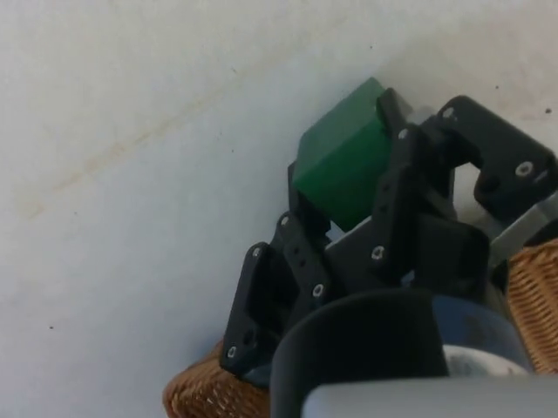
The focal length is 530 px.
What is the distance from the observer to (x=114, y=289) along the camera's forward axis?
399mm

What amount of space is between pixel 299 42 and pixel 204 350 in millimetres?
258

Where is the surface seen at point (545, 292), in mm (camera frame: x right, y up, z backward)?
(170, -47, -343)

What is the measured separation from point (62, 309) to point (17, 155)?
0.137 meters

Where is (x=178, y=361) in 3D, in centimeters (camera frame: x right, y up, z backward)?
(-8.5, -11.8, -43.9)

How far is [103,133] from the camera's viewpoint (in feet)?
1.056

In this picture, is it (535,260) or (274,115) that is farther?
(274,115)

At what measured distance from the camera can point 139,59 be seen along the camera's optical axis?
0.292 m

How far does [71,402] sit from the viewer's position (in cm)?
48.9

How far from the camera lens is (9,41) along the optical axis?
295 mm

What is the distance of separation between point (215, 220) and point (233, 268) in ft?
0.137

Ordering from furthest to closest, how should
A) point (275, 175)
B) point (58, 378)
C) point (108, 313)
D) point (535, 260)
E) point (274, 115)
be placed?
point (58, 378)
point (108, 313)
point (275, 175)
point (274, 115)
point (535, 260)

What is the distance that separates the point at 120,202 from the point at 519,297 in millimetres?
267

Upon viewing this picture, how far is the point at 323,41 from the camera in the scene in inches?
10.80

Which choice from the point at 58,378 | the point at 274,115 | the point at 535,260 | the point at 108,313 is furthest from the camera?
the point at 58,378

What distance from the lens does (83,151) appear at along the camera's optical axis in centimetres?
33.2

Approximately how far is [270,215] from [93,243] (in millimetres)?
130

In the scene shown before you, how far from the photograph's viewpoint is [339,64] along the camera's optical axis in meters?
0.280

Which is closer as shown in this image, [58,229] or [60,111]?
[60,111]

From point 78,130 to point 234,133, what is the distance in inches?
3.77

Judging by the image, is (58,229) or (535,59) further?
(58,229)

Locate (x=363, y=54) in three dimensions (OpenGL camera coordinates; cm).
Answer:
(4.3, 8.5, -27.6)

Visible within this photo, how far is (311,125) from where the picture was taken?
29.6 cm
